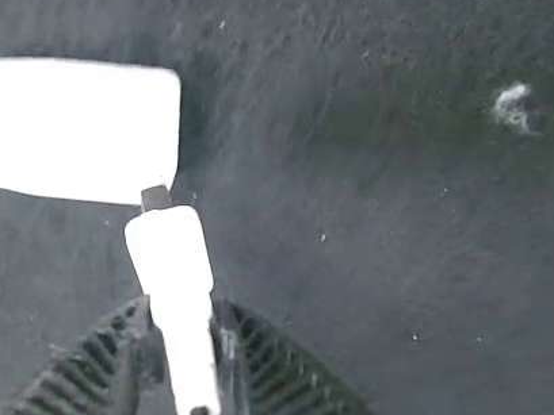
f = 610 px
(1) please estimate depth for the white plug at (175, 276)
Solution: 11.9 cm
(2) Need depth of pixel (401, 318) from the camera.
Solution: 19.0 cm
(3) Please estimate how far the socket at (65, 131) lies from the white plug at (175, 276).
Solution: 4.9 cm
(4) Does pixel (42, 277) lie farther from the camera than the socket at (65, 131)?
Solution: yes
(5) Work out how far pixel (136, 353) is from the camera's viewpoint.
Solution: 10.7 cm
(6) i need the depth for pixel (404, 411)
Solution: 20.8 cm
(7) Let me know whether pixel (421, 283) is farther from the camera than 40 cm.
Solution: no
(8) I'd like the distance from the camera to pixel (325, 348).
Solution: 19.5 cm
